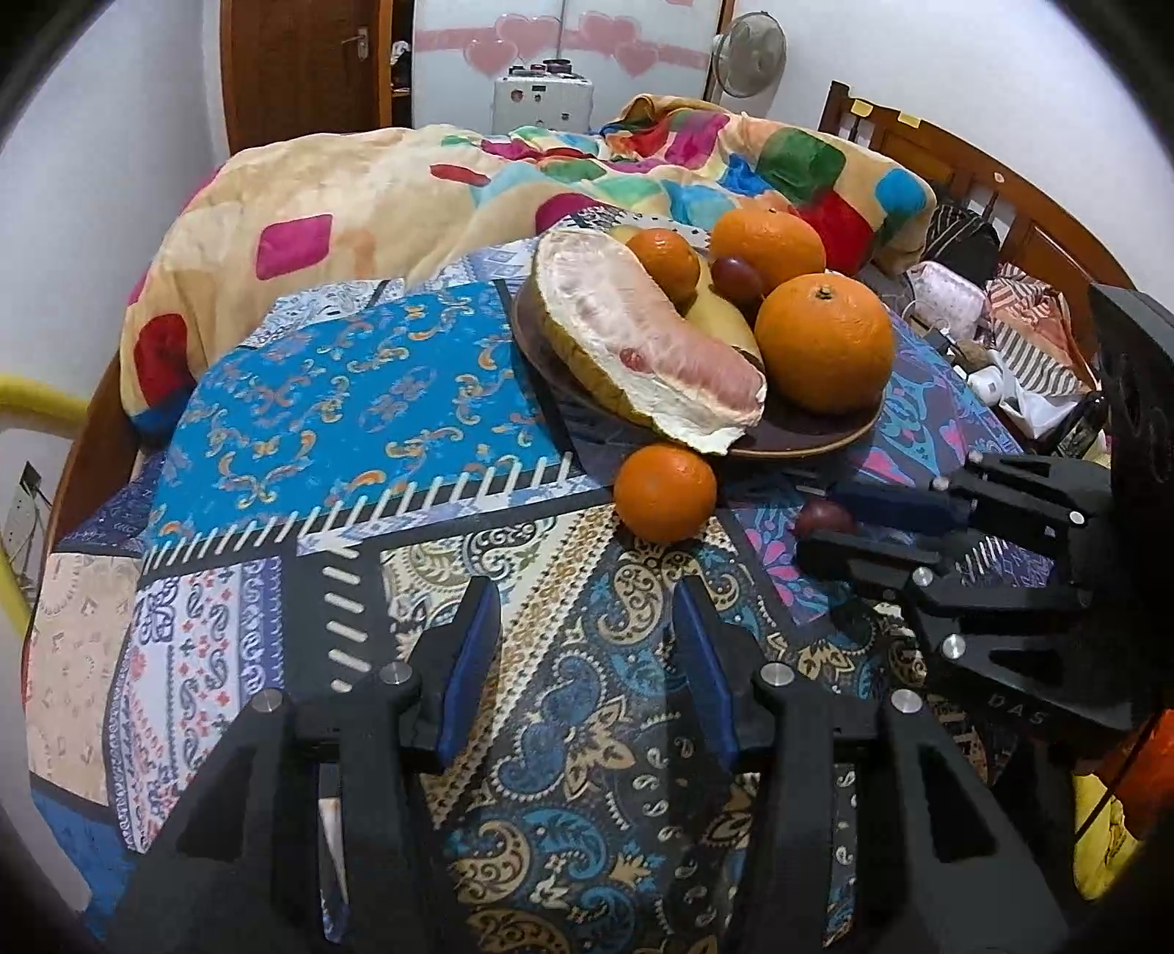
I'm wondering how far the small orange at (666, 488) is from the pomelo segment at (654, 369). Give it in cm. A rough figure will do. 4 cm
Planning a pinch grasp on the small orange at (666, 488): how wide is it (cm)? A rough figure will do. 3 cm
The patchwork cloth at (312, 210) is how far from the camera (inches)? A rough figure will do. 15 in
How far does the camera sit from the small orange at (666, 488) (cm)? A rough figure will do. 14 cm
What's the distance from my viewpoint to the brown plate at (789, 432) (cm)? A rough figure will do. 17 cm
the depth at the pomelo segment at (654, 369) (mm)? 144 mm
